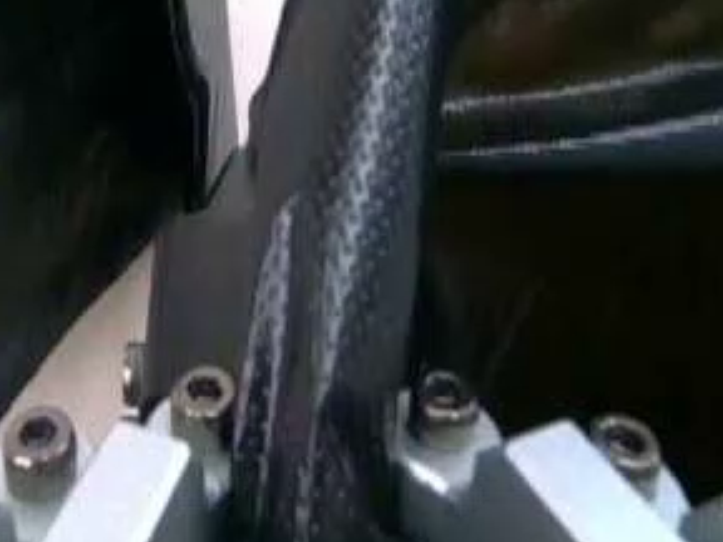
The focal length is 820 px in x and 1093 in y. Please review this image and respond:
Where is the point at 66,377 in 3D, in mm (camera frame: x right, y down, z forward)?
(-178, 49, 473)

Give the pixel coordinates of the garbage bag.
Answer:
[350,222]

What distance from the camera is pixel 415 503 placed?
0.317 ft

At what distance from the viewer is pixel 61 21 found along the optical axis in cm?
33.6

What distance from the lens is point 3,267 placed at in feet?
1.150

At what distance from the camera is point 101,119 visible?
370mm

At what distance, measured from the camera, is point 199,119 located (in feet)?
1.260

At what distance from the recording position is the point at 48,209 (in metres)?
0.361

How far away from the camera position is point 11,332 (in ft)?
1.191

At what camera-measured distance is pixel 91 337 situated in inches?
18.85

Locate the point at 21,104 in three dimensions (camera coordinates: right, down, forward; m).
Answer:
(-0.147, -0.054, 0.331)
